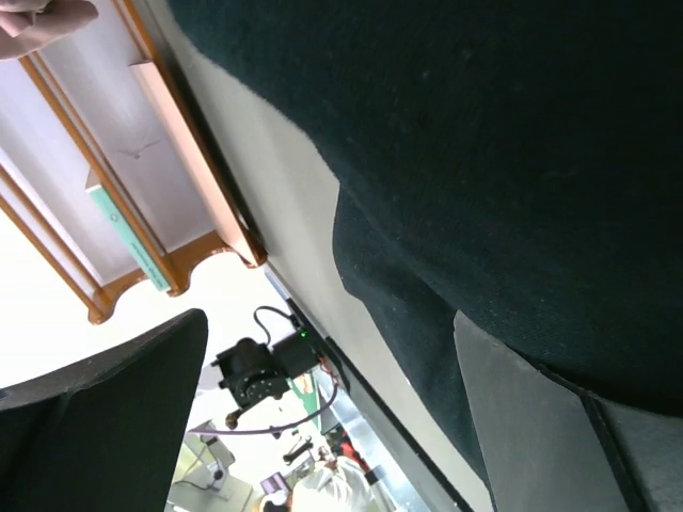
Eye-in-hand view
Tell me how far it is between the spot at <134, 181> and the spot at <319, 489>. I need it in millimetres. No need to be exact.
My estimate is 2590 millimetres.
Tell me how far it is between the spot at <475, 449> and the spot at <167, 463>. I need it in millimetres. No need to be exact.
My estimate is 111 millimetres.
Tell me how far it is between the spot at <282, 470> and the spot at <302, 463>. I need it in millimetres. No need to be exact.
My estimate is 156 millimetres.
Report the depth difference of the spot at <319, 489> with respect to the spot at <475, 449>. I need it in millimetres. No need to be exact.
The spot at <319, 489> is farther by 2563 millimetres.
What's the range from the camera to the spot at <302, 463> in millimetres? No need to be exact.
About 2966 millimetres.
